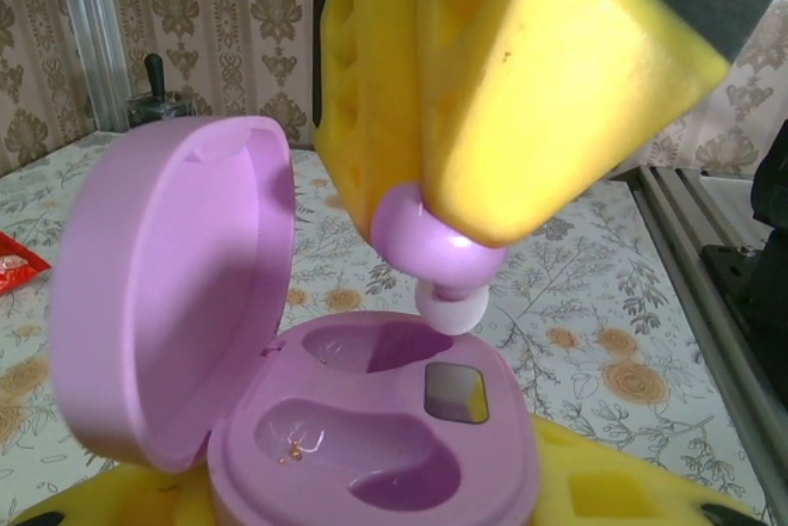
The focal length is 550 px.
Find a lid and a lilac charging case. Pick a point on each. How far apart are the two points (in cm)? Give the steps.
Lid: pixel (175, 260), depth ≈ 7.1 cm
Lilac charging case: pixel (366, 443), depth ≈ 6.9 cm
Offset in the image plane ≈ 3.4 cm
Depth offset = 7.1 - 6.9 = 0.2 cm
Straight-line distance = √(offset in the image plane² + depth offset²) = √(3.4² + 0.2²) = 3.4 cm
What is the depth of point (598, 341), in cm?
38.8
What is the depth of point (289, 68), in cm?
71.8
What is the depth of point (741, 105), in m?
0.621
